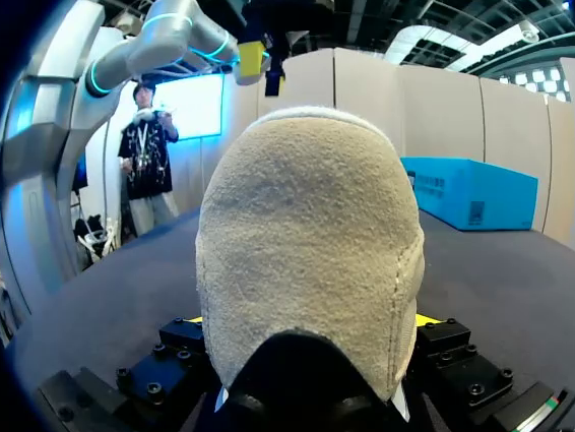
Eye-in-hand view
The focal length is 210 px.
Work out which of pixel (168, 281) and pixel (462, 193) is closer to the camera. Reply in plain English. That's pixel (168, 281).
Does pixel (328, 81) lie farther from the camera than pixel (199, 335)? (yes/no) Yes.
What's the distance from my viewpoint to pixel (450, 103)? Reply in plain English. Close to 128 cm.
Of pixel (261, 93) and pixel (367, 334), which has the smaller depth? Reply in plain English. Pixel (367, 334), it seems.
